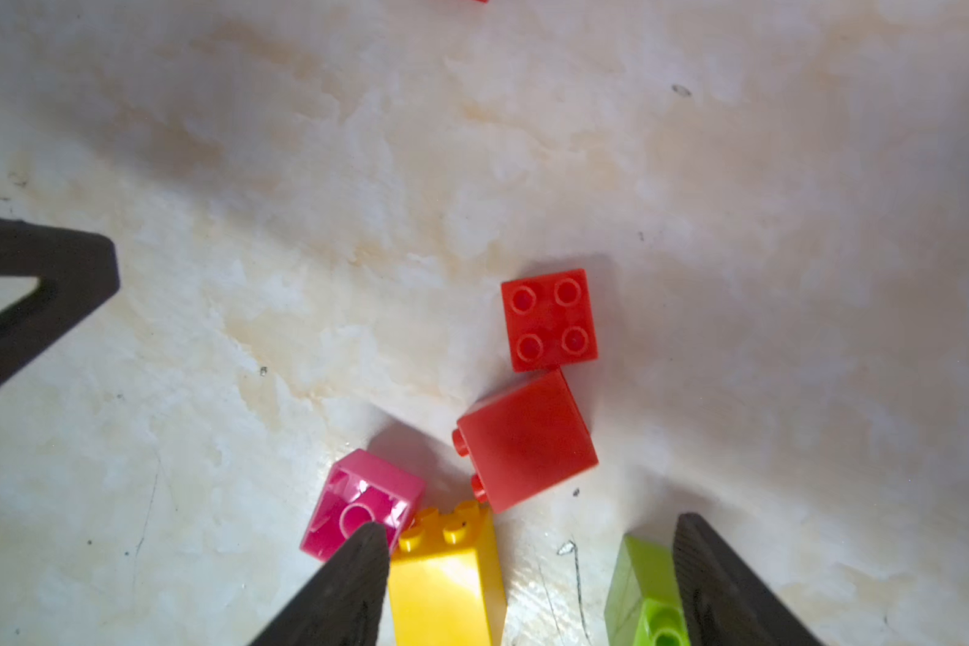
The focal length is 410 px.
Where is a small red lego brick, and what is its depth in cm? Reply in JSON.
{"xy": [547, 303], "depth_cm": 15.0}
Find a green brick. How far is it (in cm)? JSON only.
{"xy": [645, 617], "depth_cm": 12.6}
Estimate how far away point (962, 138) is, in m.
0.164
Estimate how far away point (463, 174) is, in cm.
17.5
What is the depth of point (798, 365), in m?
0.163
